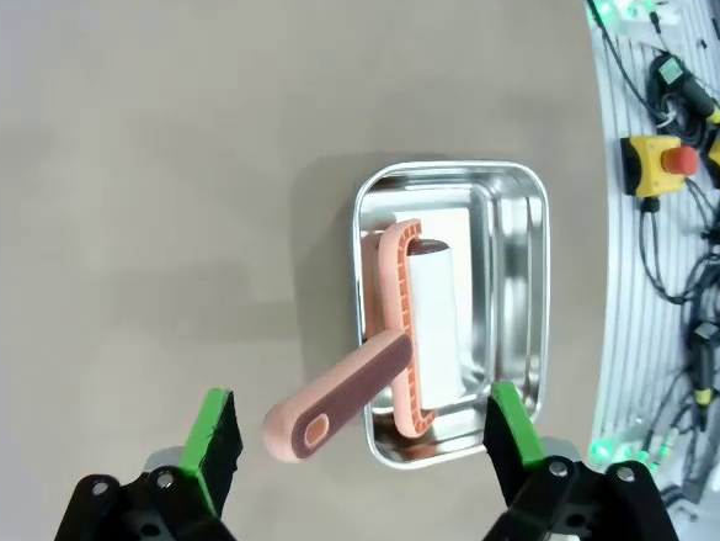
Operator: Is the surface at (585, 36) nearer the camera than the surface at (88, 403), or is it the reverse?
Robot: surface at (88, 403)
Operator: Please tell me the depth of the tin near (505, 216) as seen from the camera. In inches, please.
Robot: 11.9
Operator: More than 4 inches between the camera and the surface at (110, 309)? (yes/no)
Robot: yes
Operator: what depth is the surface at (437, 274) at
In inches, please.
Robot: 10.3
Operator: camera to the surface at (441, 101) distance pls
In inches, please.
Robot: 11.6
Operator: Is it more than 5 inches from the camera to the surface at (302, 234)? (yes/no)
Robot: yes
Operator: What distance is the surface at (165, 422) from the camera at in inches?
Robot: 10.8
